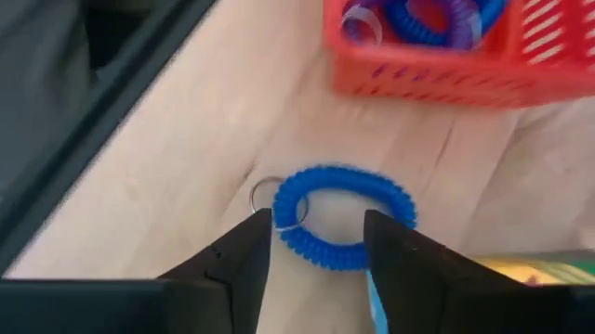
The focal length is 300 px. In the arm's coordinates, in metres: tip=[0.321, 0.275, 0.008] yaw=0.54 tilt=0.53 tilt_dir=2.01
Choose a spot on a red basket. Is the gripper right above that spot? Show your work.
Red basket: pixel (437, 69)
Spot straight below the gripper: (317, 220)
Gap right in the picture ≈ 0.031 m
Gap up in the picture ≈ 0.046 m
Picture right, in the arm's axes = (cos(yaw), sin(yaw)) = (cos(0.54), sin(0.54)) = (0.858, 0.514)
Picture up, in the arm's axes = (-sin(yaw), cos(yaw)) = (-0.514, 0.858)
Move = gap right · picture right + gap up · picture up = 0.031 · (0.858, 0.514) + 0.046 · (-0.514, 0.858) = (0.003, 0.055) m
Target = tip + move = (0.321, 0.275) + (0.003, 0.055) = (0.324, 0.330) m
Distance to move = √(0.003² + 0.055²) = 0.055 m
Lined up (within 0.02 m)? 0.055 ≥ 0.02, so no
